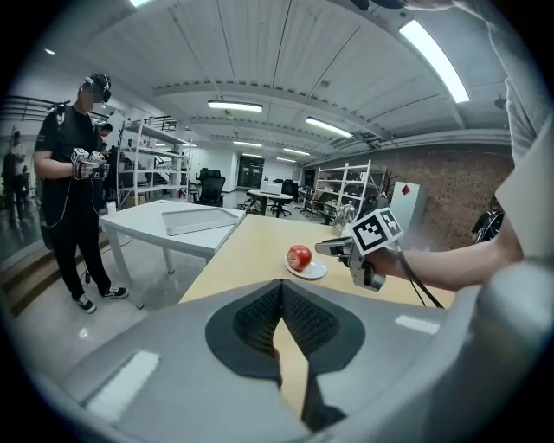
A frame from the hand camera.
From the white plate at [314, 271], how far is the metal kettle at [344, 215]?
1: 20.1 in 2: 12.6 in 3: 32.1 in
1
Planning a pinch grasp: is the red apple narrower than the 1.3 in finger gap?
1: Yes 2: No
2
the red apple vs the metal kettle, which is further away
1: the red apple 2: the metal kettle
2
